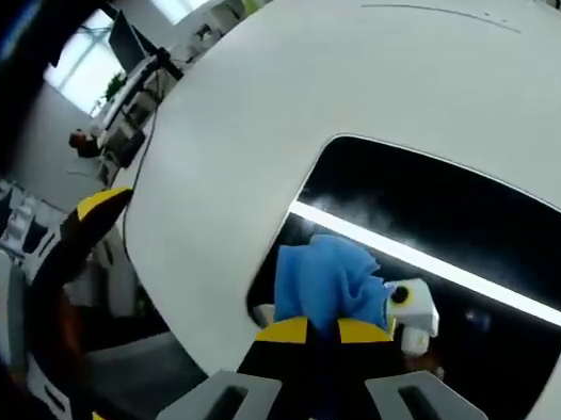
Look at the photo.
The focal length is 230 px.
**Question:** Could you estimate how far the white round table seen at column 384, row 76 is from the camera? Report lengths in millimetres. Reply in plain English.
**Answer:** The white round table seen at column 384, row 76 appears at a camera distance of 180 millimetres.

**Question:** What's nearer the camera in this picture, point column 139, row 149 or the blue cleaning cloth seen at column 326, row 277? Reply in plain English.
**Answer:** Looking at point column 139, row 149 and the blue cleaning cloth seen at column 326, row 277, what sits nearer the lens is the blue cleaning cloth seen at column 326, row 277.

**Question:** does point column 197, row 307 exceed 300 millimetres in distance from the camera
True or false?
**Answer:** false

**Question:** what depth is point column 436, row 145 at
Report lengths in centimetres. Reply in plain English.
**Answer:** In this image, the depth of point column 436, row 145 is roughly 13.3 centimetres.

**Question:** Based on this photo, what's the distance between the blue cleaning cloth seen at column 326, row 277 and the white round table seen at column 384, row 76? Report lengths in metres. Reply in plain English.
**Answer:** The distance from the blue cleaning cloth seen at column 326, row 277 to the white round table seen at column 384, row 76 is 0.202 metres.

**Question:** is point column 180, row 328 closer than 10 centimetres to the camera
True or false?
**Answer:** false

